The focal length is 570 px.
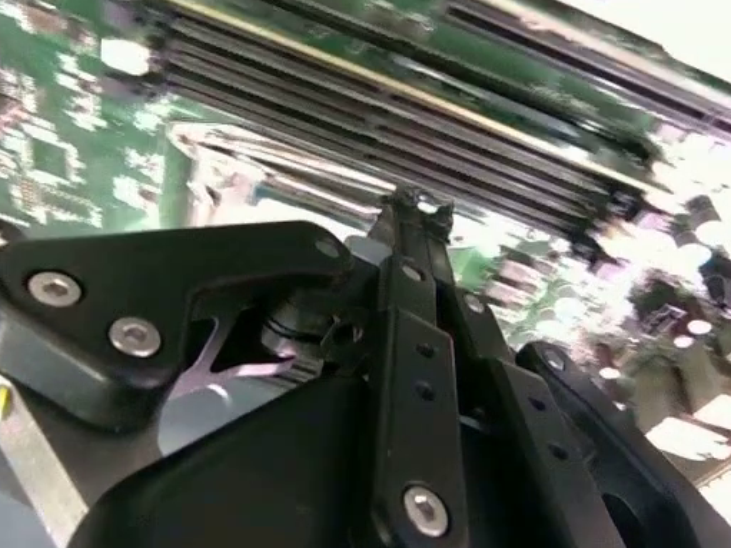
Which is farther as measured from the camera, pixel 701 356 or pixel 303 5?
pixel 701 356

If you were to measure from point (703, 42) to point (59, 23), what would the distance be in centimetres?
16.2

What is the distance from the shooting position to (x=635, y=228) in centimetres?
15.6

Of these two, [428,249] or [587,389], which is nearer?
[587,389]

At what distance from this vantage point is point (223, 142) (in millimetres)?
175

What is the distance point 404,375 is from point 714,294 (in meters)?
0.139

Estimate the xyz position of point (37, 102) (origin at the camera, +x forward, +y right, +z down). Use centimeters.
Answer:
(17.8, -10.4, -5.5)

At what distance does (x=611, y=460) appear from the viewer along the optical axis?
0.100 metres

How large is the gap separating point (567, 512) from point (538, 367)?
47 millimetres

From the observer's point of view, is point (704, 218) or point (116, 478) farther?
point (704, 218)

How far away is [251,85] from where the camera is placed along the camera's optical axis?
0.531 feet

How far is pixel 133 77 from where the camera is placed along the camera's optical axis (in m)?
0.151

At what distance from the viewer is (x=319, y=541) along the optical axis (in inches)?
2.44

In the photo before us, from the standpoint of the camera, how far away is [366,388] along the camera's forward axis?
3.39 inches

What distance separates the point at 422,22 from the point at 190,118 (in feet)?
0.250

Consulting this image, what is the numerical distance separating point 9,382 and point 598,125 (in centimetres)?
14.9

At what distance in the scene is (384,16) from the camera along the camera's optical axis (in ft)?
0.479

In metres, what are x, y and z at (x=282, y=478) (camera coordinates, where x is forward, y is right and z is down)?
(0.067, -0.010, 0.024)

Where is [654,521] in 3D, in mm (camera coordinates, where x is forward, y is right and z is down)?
(90, 46, 39)

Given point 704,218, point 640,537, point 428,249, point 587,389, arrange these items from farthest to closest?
point 704,218 > point 428,249 > point 587,389 > point 640,537

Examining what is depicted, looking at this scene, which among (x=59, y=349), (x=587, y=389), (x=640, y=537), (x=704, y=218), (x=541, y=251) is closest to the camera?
(x=59, y=349)

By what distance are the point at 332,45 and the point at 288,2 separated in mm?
22

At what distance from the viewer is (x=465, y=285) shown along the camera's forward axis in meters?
0.203
